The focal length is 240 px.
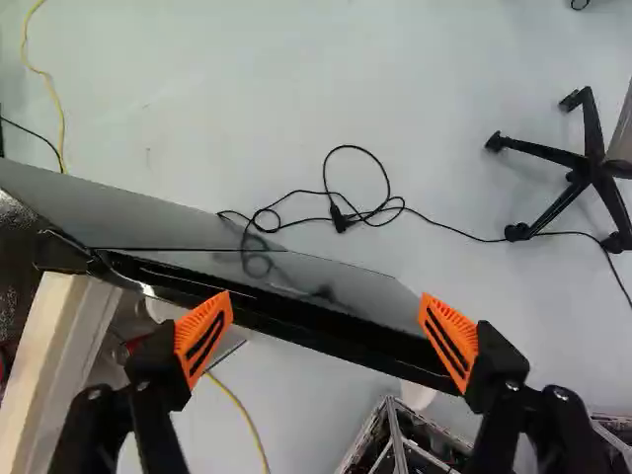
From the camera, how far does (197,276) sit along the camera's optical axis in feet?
0.887

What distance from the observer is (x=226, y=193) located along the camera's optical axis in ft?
3.736

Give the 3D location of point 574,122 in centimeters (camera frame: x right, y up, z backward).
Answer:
(101.8, 50.9, -92.8)

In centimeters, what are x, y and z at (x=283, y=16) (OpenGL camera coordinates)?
(-20.1, 112.3, -112.2)

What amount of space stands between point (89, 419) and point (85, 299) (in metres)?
0.300

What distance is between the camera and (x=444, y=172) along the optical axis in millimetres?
996

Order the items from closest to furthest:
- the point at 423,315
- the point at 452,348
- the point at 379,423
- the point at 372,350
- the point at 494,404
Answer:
the point at 494,404
the point at 452,348
the point at 423,315
the point at 372,350
the point at 379,423

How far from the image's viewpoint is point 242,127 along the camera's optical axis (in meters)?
1.137

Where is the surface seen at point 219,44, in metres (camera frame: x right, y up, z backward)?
(-0.534, 1.024, -1.170)

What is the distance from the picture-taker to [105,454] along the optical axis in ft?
0.291

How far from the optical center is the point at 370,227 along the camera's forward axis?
3.393ft

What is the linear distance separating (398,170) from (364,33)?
2.167ft

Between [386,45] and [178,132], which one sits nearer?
[386,45]

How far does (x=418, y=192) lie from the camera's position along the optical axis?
39.73 inches

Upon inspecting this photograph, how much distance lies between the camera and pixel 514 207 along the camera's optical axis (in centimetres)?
95.3

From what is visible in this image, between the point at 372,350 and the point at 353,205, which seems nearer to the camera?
the point at 372,350

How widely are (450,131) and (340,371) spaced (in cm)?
113.2

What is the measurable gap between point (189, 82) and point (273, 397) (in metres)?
1.588

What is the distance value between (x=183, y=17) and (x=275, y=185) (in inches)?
42.25

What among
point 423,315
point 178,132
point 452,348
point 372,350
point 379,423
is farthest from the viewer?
point 178,132

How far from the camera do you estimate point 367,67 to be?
1056mm

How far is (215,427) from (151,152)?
4.534ft

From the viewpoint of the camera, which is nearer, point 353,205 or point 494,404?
point 494,404
